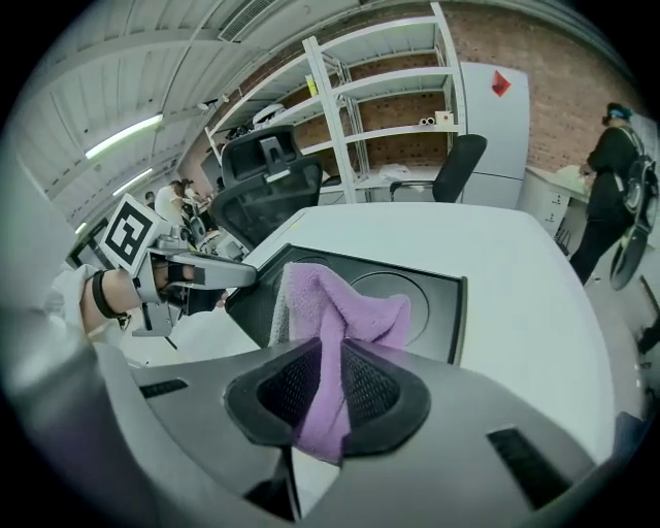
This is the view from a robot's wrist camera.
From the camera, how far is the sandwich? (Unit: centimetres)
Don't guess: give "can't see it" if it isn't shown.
can't see it
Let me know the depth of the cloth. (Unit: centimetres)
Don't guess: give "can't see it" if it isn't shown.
Its depth is about 10.9 cm.
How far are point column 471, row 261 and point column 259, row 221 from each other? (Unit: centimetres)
approx 70.4 cm
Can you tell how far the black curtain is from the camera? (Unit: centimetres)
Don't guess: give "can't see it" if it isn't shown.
can't see it
